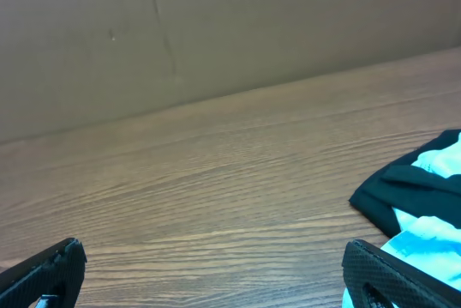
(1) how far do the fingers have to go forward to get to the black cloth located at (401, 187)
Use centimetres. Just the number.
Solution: 16.9
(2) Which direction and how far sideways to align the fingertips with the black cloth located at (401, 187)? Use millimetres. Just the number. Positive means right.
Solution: 189
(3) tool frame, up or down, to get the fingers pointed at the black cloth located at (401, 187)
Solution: down
